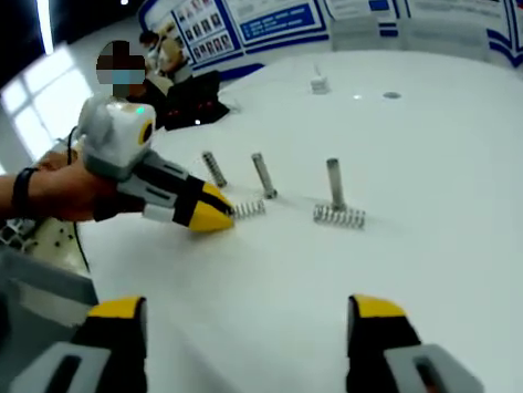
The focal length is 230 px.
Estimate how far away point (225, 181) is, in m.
0.33
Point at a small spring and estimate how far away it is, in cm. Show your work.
Location: (246, 209)
Edges: (231, 213), (264, 206)
Span in pixels = sqrt((264 - 231)^2 + (213 - 206)^2) = 34 px
Real span ≈ 4.2 cm
Distance from the camera = focal length * real span / span in pixels = 230 * 4.2 / 34 = 28.4 cm
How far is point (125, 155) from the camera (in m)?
0.19
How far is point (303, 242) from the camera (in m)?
0.21
